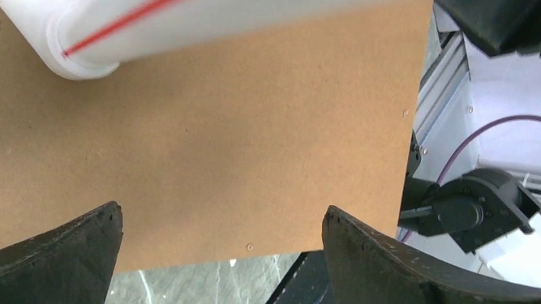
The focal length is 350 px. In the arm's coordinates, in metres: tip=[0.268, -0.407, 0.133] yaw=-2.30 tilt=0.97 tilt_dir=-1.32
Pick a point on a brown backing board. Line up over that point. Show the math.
Brown backing board: at (240, 130)
Going straight down, the gripper lands at: (131, 179)
Offset right in the image ≈ 0.069 m
Offset up in the image ≈ 0.031 m
Image right, in the arm's axes = (cos(yaw), sin(yaw)) = (cos(-2.30), sin(-2.30)) = (-0.666, -0.746)
Image up, in the arm's axes = (-sin(yaw), cos(yaw)) = (0.746, -0.666)
Move = offset right · image right + offset up · image up = 0.069 · (-0.666, -0.746) + 0.031 · (0.746, -0.666) = (-0.023, -0.072) m
Target = tip + move = (0.268, -0.407) + (-0.023, -0.072) = (0.245, -0.479) m
Distance to move = √((-0.023)² + (-0.072)²) = 0.076 m
Lined up to begin with (within 0.02 m)? 0.076 ≥ 0.02, so no
